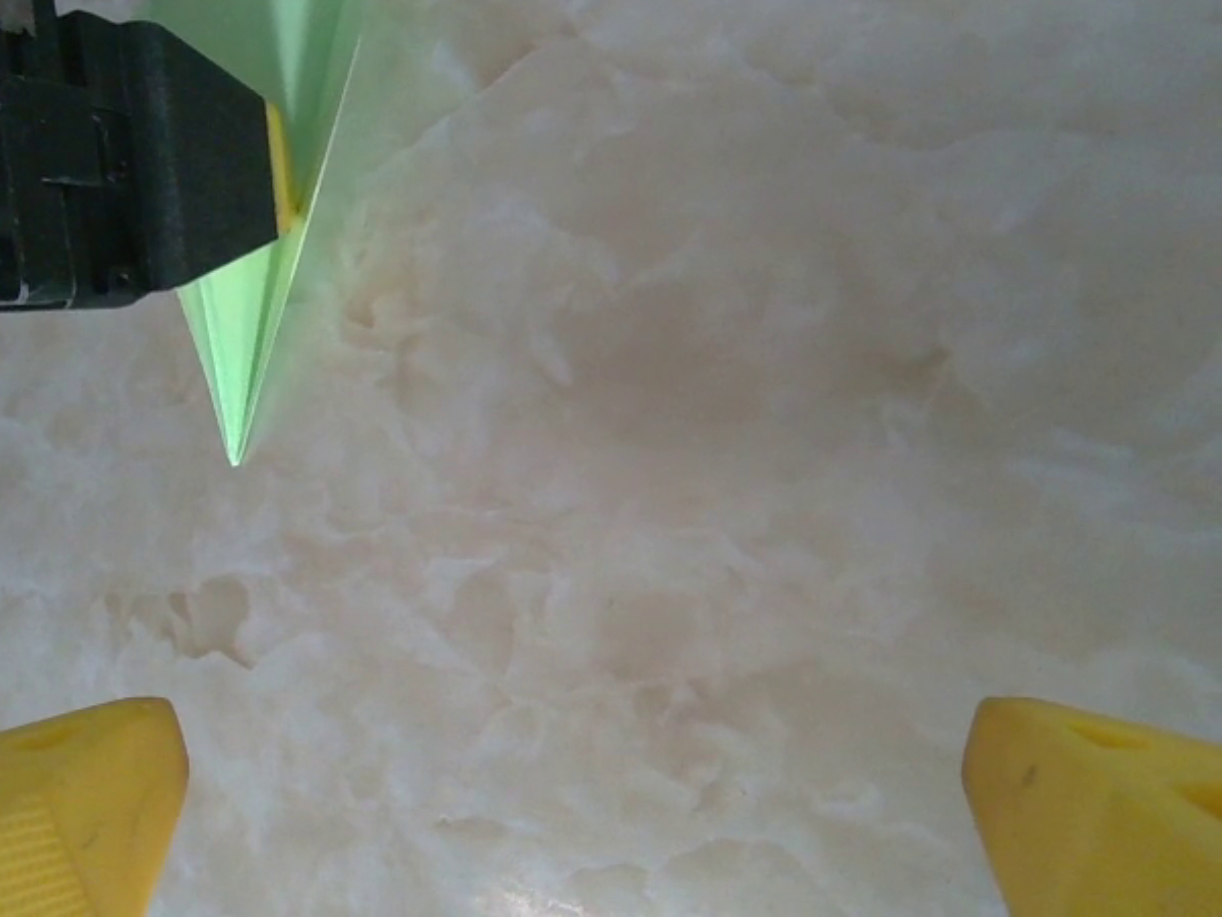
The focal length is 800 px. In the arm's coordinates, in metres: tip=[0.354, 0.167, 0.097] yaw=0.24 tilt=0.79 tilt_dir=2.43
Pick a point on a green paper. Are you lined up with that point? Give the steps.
Green paper: at (267, 7)
Where the gripper would land if lowered vertically: (782, 666)
Error right in the image ≈ -0.146 m
Error up in the image ≈ 0.194 m
Image right, in the arm's axes = (cos(yaw), sin(yaw)) = (cos(0.24), sin(0.24)) = (0.971, 0.238)
Image up, in the arm's axes = (-sin(yaw), cos(yaw)) = (-0.238, 0.971)
Move = error right · image right + error up · image up = -0.146 · (0.971, 0.238) + 0.194 · (-0.238, 0.971) = (-0.188, 0.154) m
Goal = tip + move = (0.354, 0.167) + (-0.188, 0.154) = (0.166, 0.321) m
Distance to move = √((-0.188)² + 0.154²) = 0.243 m
Lined up (within 0.02 m)? 0.243 ≥ 0.02, so no
